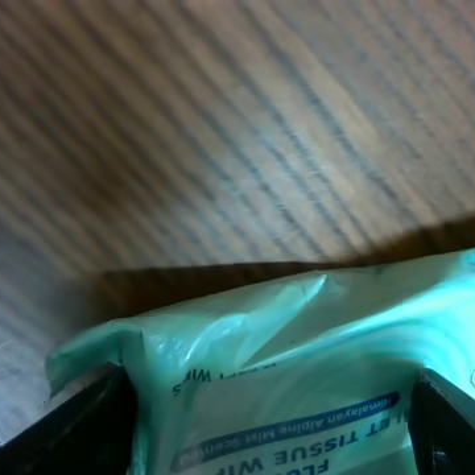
> How much should the end effector move right or left, up or down, and forward or back to get to the teal packet seen at x=273, y=364 in mm? Answer in JSON. Count right and up and forward as positive.
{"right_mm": 1, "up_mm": 13, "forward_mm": -5}
